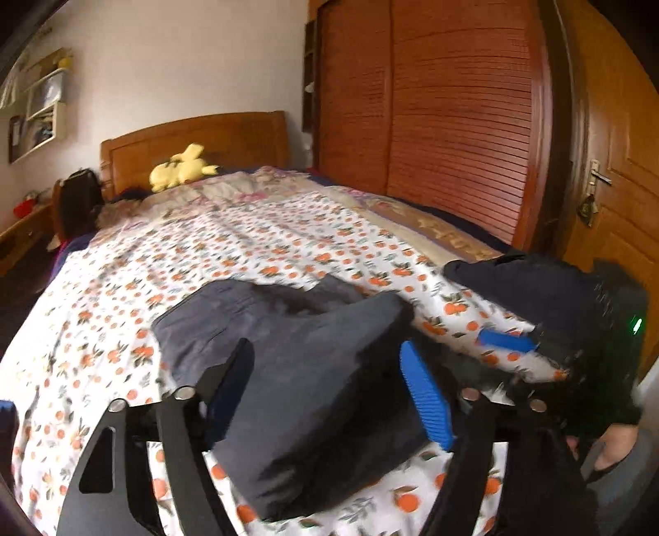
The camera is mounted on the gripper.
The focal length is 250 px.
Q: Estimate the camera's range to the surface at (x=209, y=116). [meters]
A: approx. 1.454 m
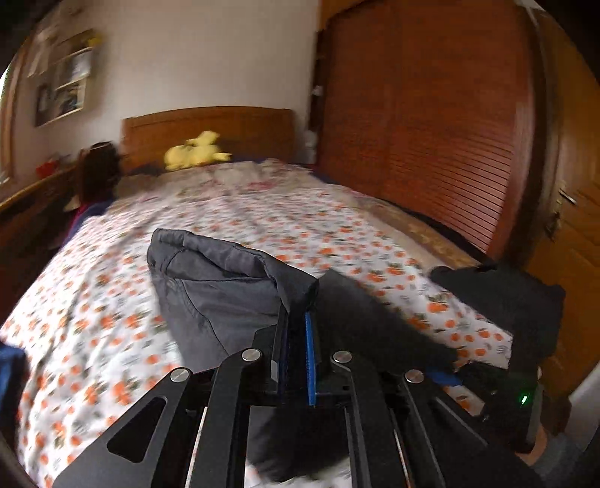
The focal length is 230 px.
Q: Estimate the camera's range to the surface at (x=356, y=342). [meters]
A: approx. 0.316 m
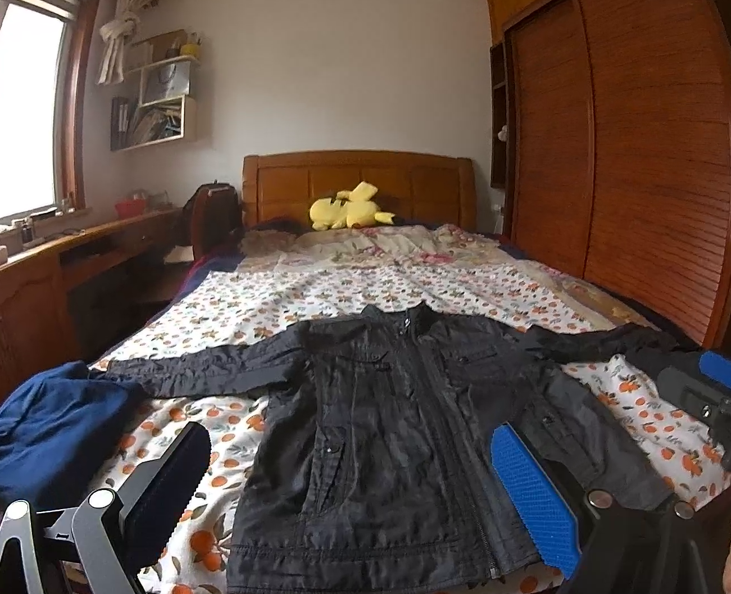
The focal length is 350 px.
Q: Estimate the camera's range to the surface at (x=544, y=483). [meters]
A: approx. 0.076 m
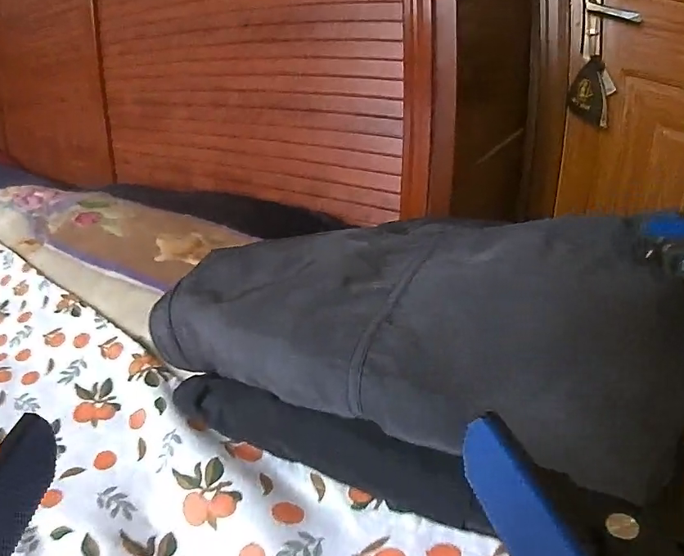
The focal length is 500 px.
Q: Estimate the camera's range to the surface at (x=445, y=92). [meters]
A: approx. 0.566 m
